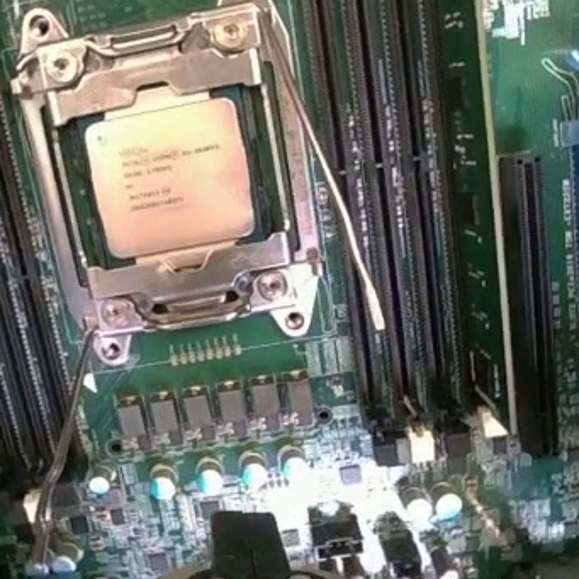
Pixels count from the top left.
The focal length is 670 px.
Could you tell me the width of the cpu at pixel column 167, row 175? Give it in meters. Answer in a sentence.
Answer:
The cpu at pixel column 167, row 175 is roughly 0.043 meters across.
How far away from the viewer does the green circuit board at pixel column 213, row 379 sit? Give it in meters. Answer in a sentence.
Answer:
The camera is separated from the green circuit board at pixel column 213, row 379 by 0.208 meters.
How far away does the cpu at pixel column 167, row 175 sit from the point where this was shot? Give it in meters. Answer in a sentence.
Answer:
The cpu at pixel column 167, row 175 lies at roughly 0.185 meters from the camera.
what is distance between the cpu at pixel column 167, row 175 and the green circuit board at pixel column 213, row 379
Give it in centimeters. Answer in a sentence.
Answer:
The segment joining the cpu at pixel column 167, row 175 and the green circuit board at pixel column 213, row 379 has a length of 6.4 centimeters.
